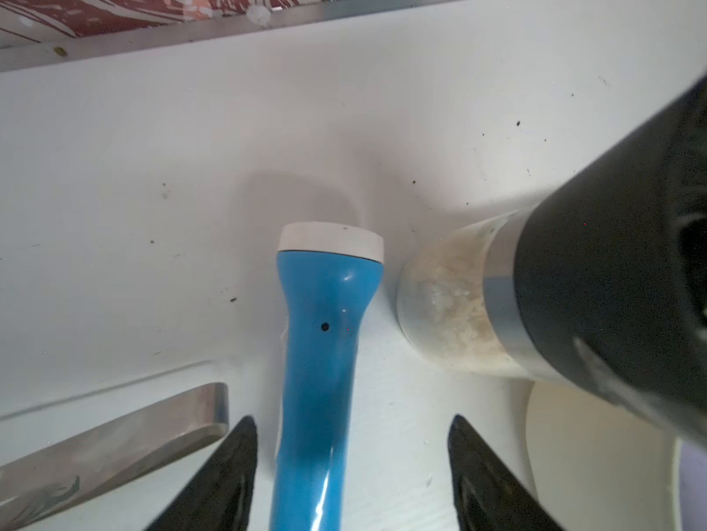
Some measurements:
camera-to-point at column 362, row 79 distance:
18.1 centimeters
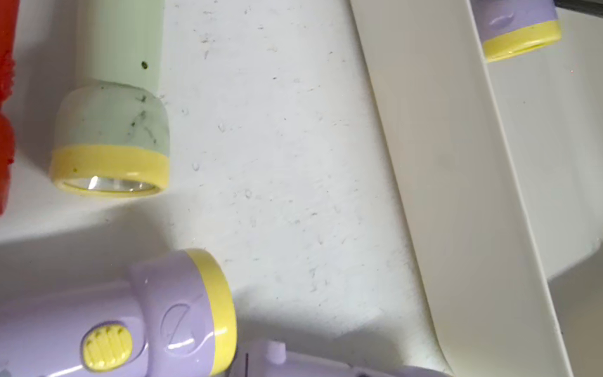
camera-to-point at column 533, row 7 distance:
29.9 centimeters
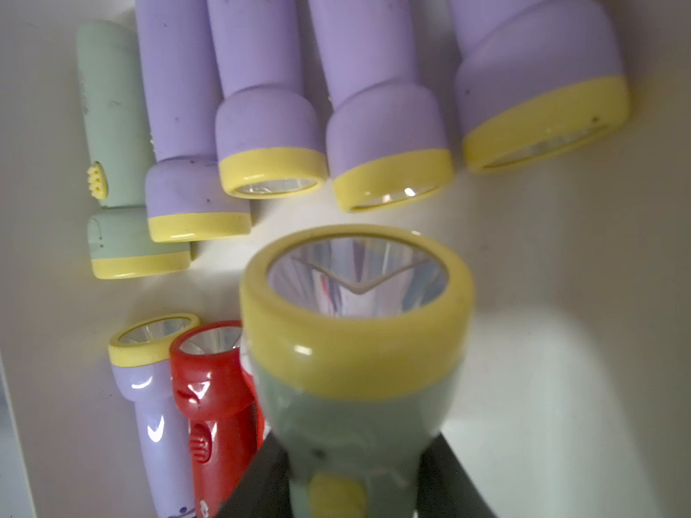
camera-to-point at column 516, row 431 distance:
13.0 centimeters
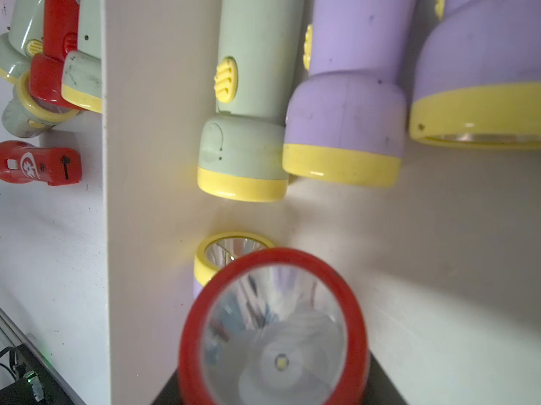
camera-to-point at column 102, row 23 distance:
8.8 centimeters
